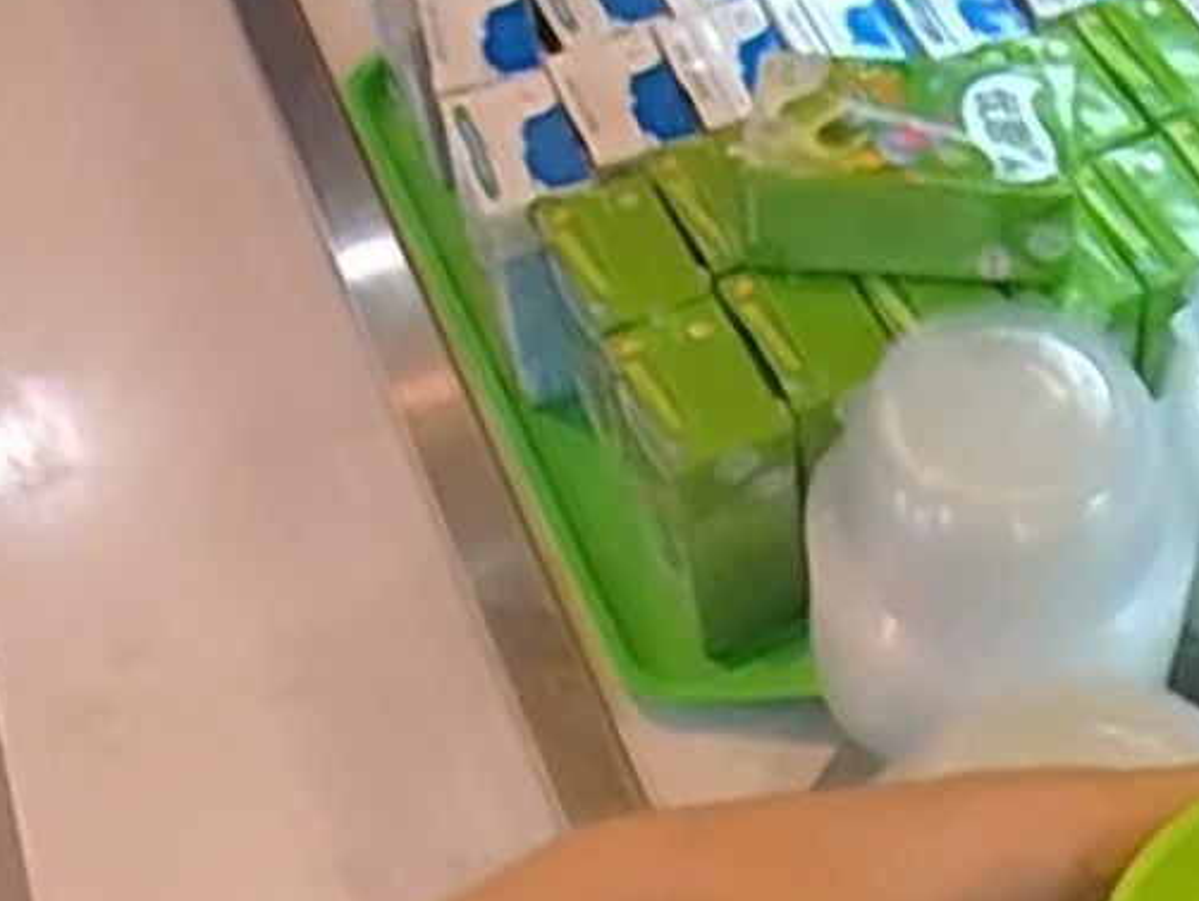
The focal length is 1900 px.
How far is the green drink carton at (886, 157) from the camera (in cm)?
62.0
